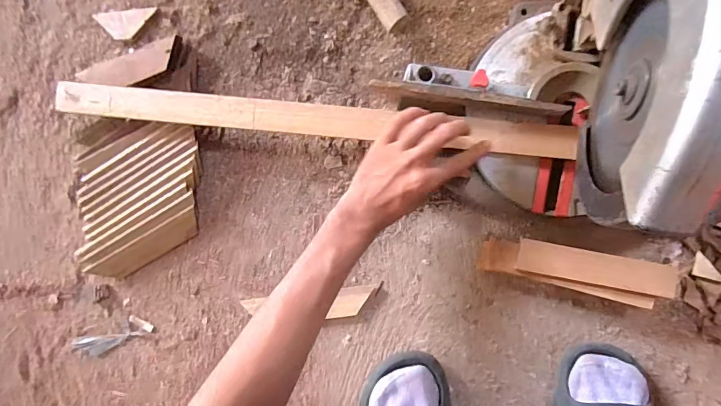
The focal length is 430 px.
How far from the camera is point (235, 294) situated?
58.5 cm

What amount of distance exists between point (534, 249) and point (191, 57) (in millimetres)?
481

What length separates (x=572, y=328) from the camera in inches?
19.71

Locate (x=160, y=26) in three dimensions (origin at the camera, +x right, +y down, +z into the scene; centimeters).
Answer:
(-24.8, -22.1, 58.2)

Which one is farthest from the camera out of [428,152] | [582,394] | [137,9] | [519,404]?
[137,9]

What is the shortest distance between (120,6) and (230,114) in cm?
21.9

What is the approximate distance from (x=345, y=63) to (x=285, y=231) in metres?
0.224

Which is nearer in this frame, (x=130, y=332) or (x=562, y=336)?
(x=562, y=336)

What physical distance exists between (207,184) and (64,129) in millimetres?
208

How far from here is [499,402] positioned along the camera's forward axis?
0.523 m

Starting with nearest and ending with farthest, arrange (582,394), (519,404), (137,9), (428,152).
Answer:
1. (428,152)
2. (582,394)
3. (519,404)
4. (137,9)

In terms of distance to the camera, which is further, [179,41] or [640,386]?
[179,41]

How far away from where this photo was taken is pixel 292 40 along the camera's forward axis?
552 millimetres

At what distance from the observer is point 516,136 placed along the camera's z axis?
1.536 ft

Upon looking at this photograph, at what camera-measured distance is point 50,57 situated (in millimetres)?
612

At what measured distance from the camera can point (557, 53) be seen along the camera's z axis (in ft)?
1.482

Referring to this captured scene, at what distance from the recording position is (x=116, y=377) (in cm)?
62.5

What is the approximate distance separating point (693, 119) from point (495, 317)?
36.8 centimetres

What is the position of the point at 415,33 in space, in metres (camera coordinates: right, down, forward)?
(0.070, -0.204, 0.525)

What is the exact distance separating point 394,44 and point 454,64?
0.077m

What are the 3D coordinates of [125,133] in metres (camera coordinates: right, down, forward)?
(-0.298, -0.087, 0.595)

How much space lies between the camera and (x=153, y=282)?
0.605 meters

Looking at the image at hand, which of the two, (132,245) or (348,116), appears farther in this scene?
(132,245)
